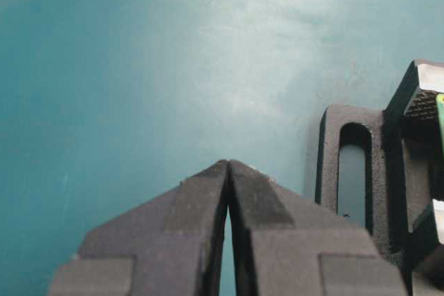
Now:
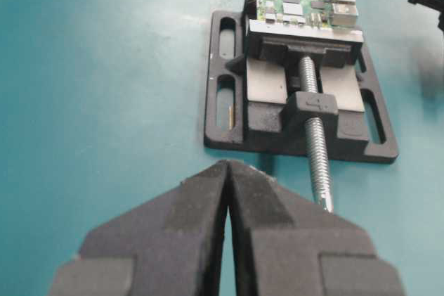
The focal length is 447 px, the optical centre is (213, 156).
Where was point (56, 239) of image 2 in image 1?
out of view
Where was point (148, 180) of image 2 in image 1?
out of view
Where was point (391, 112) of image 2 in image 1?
out of view
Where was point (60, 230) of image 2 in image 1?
out of view
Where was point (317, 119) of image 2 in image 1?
out of view
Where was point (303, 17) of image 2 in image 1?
out of view
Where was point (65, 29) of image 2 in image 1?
[44, 140]
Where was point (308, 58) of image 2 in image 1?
out of view
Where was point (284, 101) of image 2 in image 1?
out of view
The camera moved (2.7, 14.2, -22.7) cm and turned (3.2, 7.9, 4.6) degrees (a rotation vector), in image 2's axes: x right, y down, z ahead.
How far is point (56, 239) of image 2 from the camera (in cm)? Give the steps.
Match in image 1: out of view, so can't triangulate
Depth by eye: about 30.4 cm
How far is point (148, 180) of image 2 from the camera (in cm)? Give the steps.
Match in image 1: out of view, so can't triangulate
Depth by eye: about 34.3 cm
